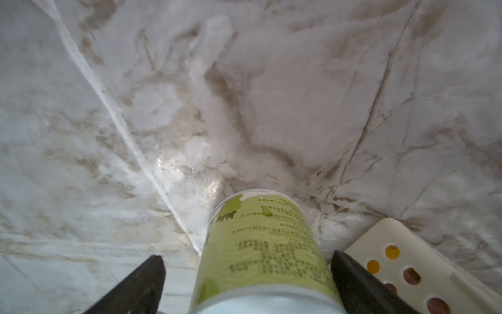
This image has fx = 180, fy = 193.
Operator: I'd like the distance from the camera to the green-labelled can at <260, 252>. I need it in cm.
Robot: 6.9 cm.
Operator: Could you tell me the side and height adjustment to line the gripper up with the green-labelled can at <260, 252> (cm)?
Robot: 0.5 cm right; 2.8 cm up.
